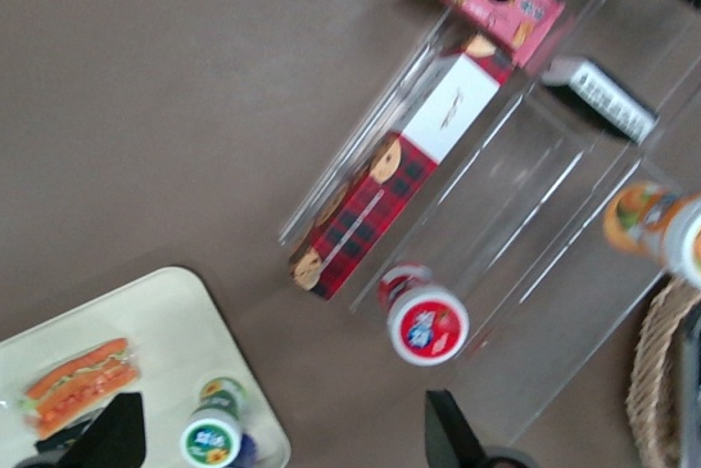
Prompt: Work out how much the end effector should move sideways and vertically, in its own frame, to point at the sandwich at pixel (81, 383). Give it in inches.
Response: Left: 8.7 in / down: 5.4 in

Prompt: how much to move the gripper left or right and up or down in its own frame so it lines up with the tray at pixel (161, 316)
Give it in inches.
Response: Left: 6.3 in / down: 3.5 in

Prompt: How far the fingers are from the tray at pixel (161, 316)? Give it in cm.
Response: Approximately 40.4 cm

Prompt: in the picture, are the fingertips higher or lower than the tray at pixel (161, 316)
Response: Lower

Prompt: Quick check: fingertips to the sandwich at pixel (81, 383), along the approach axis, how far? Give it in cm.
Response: Approximately 30.2 cm

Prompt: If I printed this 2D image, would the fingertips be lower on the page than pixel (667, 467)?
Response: No

